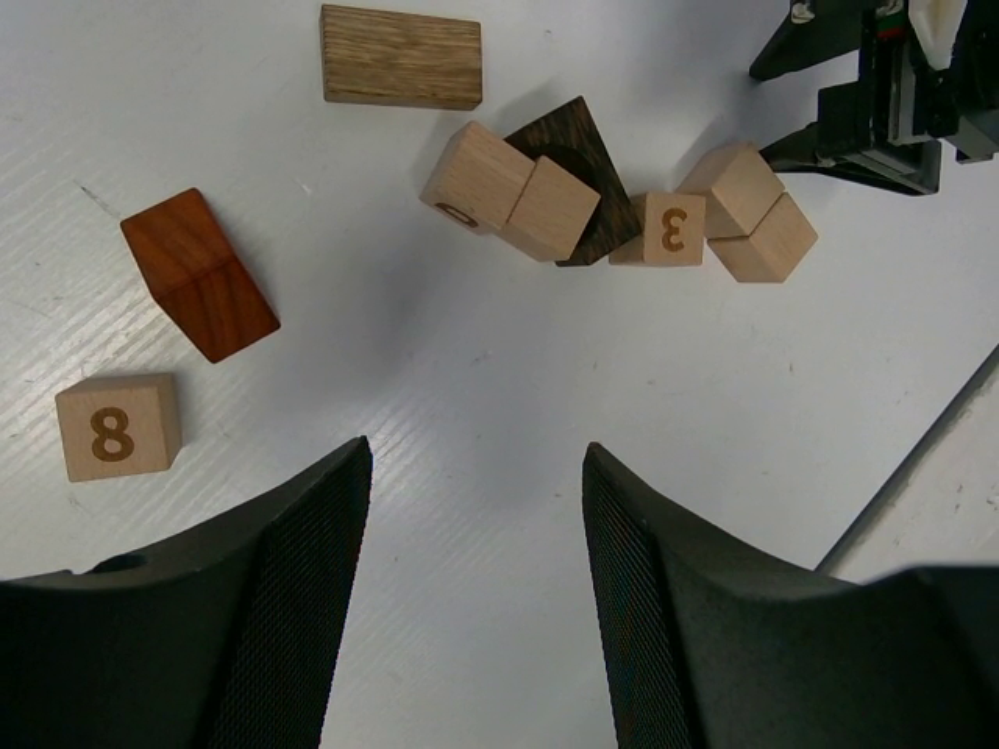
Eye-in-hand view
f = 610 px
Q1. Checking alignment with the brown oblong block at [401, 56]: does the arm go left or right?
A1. left

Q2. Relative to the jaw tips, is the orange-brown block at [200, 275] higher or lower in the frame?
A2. higher

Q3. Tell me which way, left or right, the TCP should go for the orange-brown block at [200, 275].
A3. left

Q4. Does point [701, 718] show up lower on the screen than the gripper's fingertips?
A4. yes

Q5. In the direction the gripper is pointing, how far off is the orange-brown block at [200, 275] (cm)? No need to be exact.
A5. 7 centimeters

